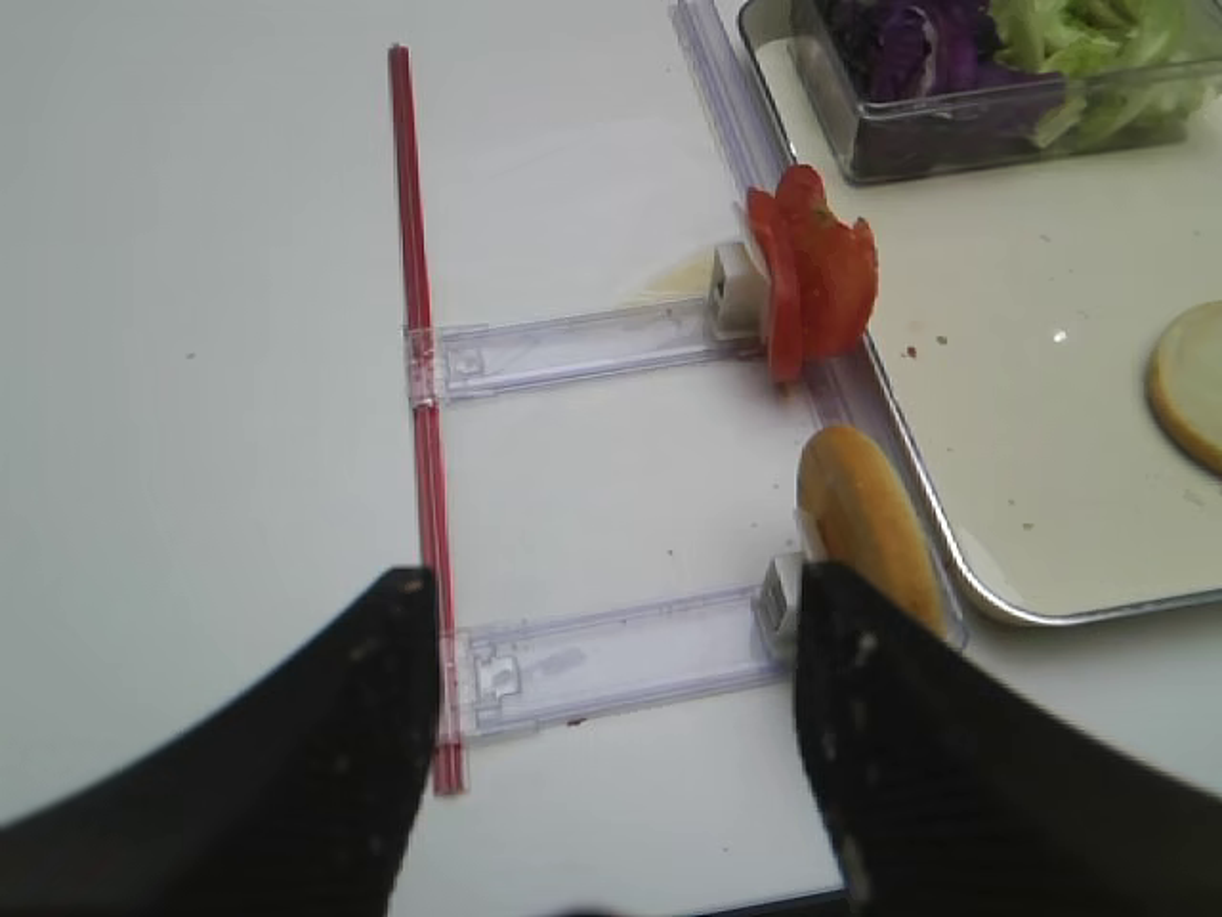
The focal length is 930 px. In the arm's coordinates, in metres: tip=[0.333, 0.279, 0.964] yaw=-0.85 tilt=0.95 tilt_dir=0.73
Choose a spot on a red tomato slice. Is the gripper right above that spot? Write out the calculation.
Red tomato slice: at (783, 323)
Going straight down, the gripper lands at: (626, 868)
Gap right in the image ≈ 0.064 m
Gap up in the image ≈ 0.178 m
Image right, in the arm's axes = (cos(yaw), sin(yaw)) = (cos(-0.85), sin(-0.85)) = (0.660, -0.751)
Image up, in the arm's axes = (-sin(yaw), cos(yaw)) = (0.751, 0.660)
Move = gap right × image right + gap up × image up = 0.064 × (0.660, -0.751) + 0.178 × (0.751, 0.660) = (0.176, 0.069) m
New position = tip + move = (0.333, 0.279) + (0.176, 0.069) = (0.509, 0.348) m
Length of the move = √(0.176² + 0.069²) = 0.189 m
Lined up (within 0.02 m)? 0.189 ≥ 0.02, so no
